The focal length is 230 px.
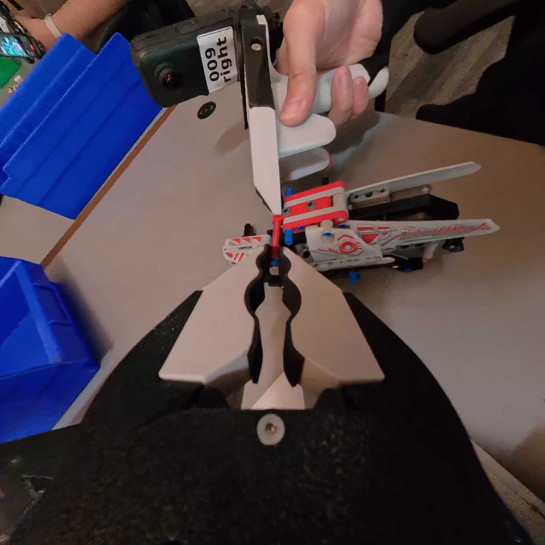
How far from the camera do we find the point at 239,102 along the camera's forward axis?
0.341 metres

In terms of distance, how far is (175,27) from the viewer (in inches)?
6.98

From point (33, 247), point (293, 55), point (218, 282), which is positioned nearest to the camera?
point (218, 282)

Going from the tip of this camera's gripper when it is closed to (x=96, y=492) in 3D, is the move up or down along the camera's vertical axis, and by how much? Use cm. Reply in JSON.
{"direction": "down", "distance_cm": 5.4}

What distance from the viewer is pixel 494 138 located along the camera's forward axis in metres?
0.202

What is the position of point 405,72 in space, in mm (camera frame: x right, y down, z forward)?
(657, -992, 1133)

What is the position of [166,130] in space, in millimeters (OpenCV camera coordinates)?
(-179, -239, 386)

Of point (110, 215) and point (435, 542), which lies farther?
point (110, 215)

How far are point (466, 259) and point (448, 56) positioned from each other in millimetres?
1491

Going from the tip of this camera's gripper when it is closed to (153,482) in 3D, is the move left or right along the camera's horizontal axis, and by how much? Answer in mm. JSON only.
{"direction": "left", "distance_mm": 22}

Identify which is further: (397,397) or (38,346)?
(38,346)

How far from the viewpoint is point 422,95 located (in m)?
1.054

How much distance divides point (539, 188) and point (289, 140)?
0.200m

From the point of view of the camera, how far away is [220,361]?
0.224 feet

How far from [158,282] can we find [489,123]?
1.369ft

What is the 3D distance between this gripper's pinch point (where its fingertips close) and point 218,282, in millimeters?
59

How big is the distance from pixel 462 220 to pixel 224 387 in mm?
142

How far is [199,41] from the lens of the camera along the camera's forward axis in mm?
178

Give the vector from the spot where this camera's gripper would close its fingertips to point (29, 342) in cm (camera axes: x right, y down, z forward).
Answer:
(-35.7, 11.8, 18.3)

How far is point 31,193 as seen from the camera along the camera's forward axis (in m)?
0.337

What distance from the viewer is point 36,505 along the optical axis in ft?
0.491

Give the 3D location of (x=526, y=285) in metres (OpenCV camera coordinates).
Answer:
(0.181, 0.009, 0.163)

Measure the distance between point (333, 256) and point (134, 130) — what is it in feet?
1.473

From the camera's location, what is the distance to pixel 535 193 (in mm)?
178

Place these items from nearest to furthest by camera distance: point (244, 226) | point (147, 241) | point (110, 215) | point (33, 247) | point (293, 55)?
1. point (293, 55)
2. point (244, 226)
3. point (147, 241)
4. point (110, 215)
5. point (33, 247)

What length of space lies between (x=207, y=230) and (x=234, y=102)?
0.215m
